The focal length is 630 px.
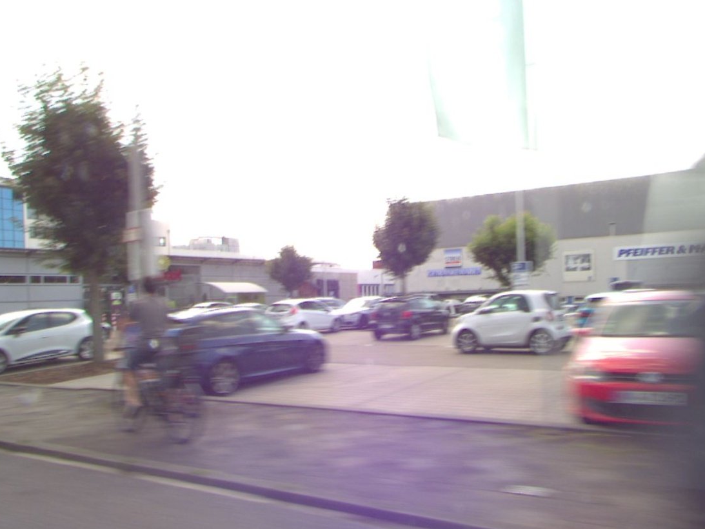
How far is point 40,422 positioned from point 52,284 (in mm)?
36683

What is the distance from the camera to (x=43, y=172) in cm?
1379

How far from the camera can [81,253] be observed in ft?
49.9

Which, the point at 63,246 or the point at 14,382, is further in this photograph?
the point at 63,246

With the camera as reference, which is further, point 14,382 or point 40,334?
point 40,334

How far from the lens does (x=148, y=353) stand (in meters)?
7.26

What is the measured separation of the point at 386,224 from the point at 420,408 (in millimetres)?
19608

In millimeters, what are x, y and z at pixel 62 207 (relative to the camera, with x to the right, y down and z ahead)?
(-6629, -1235, 14542)

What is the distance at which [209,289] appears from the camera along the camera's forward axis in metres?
53.7

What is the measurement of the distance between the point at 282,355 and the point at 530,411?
5.14 meters

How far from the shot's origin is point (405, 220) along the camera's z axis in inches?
1084

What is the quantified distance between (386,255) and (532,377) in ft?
55.3

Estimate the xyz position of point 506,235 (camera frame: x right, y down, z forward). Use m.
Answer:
(9.74, -1.73, 40.46)

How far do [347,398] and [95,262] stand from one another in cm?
844

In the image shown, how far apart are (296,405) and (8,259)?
122ft

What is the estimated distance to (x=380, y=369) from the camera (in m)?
12.9

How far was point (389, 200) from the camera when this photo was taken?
28.5 meters

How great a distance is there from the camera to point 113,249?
1548 centimetres

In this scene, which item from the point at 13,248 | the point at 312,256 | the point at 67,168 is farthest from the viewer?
the point at 312,256

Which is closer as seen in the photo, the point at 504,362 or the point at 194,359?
the point at 194,359

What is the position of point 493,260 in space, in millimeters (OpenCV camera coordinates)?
(9291, -213, 41822)

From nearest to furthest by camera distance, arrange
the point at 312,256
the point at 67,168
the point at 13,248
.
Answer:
the point at 67,168 < the point at 13,248 < the point at 312,256

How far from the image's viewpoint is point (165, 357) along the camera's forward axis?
7.29 meters
